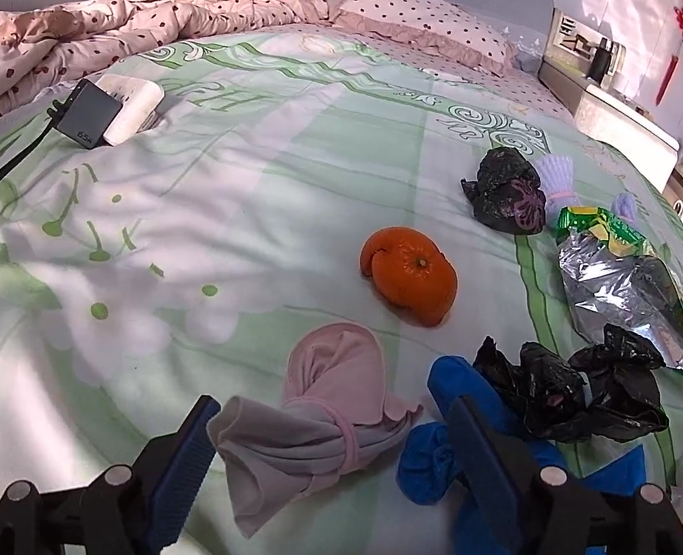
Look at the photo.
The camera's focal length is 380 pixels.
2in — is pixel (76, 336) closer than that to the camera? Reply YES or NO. NO
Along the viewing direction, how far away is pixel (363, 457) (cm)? 11.7cm
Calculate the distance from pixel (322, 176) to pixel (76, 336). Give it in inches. 8.7in
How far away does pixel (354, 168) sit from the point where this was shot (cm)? 32.0cm
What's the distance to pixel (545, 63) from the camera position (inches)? 56.9in
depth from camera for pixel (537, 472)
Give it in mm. 69mm
